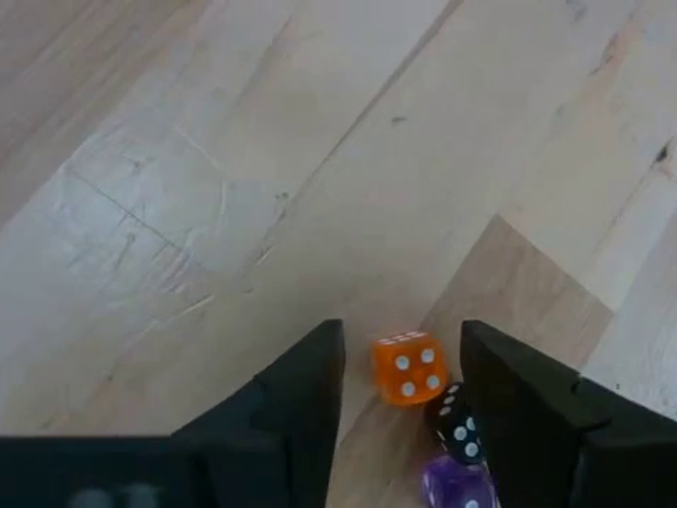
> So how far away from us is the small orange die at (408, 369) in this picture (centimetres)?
9.9
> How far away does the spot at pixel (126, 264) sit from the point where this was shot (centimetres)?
10.2
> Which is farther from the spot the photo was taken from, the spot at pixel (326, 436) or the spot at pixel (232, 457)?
spot at pixel (326, 436)
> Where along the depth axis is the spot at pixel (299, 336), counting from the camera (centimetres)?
10.8
